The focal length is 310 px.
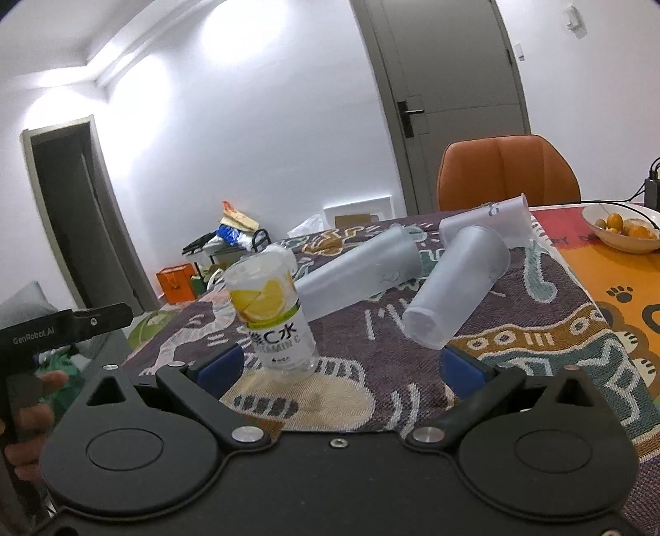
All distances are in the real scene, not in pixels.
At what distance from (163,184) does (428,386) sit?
2.659 meters

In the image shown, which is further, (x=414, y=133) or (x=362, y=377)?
(x=414, y=133)

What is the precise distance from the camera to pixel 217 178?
2.099 metres

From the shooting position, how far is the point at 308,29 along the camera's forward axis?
1487 mm

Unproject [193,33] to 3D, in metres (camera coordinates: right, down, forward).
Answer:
(-1.100, -1.812, 1.590)

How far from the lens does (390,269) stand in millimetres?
403

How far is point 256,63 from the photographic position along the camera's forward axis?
1651 millimetres

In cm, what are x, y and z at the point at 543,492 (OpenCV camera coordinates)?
(3.5, 3.7, 3.3)

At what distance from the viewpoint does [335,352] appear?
0.341 meters

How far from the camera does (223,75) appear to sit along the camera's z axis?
1.724m

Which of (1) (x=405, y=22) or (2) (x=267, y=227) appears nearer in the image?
(1) (x=405, y=22)

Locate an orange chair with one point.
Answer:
[507, 171]

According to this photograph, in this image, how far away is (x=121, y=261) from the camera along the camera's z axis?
246.0 cm

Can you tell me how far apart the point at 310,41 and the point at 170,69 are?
1.182 m

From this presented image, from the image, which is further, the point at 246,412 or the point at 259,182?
the point at 259,182

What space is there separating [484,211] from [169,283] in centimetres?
276.4

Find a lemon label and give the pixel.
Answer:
(276, 313)

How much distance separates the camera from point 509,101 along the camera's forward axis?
1.418 meters

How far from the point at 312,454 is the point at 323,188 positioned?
6.588ft
